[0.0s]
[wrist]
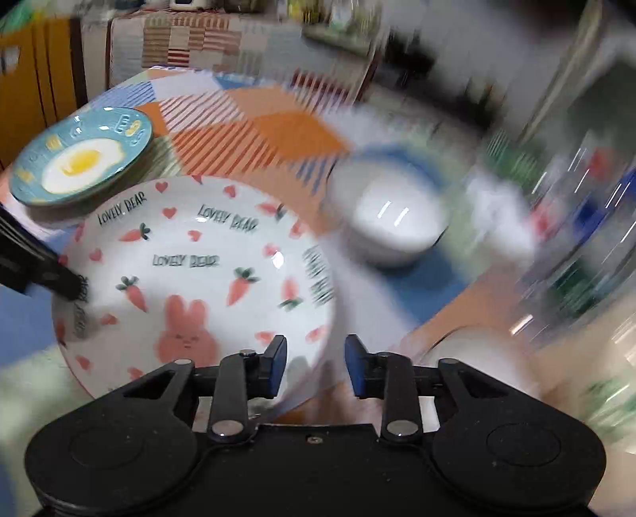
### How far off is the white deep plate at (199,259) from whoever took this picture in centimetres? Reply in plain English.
The white deep plate at (199,259) sits 21.9 cm from the camera.

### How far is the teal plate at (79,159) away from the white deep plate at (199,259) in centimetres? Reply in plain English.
The white deep plate at (199,259) lies at a distance from the teal plate at (79,159) of about 25.1 cm.

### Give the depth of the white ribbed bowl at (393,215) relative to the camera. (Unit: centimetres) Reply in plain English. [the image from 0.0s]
The range from the camera to the white ribbed bowl at (393,215) is 30.4 cm.

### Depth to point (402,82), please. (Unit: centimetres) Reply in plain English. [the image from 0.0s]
By my estimate, point (402,82) is 103.5 cm from the camera.

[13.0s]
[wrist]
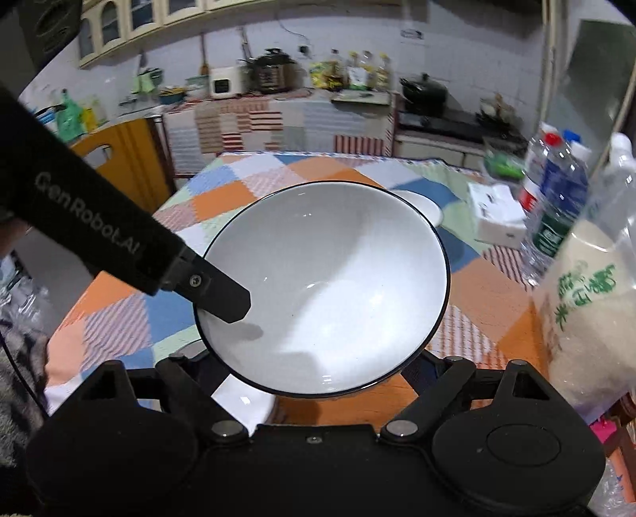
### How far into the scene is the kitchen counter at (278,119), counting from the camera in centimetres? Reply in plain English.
The photo places the kitchen counter at (278,119) at a depth of 135.1 cm.

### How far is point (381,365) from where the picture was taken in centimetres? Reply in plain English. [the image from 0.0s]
Point (381,365) is at a depth of 9.8 cm.

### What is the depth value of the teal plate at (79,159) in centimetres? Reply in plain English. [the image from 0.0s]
The camera sees the teal plate at (79,159) at a depth of 26.5 cm.

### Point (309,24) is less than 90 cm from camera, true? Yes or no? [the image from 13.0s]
No.

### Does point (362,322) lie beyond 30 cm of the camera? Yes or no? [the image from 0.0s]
No.

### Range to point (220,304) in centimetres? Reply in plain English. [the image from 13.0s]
The camera depth at point (220,304) is 11.0 cm.

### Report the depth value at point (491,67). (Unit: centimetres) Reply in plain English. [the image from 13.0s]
From where the picture was taken, point (491,67) is about 115.7 cm away.

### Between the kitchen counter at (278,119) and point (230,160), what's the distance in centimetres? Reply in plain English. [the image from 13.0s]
A string stretched from the kitchen counter at (278,119) to point (230,160) would measure 76.4 cm.

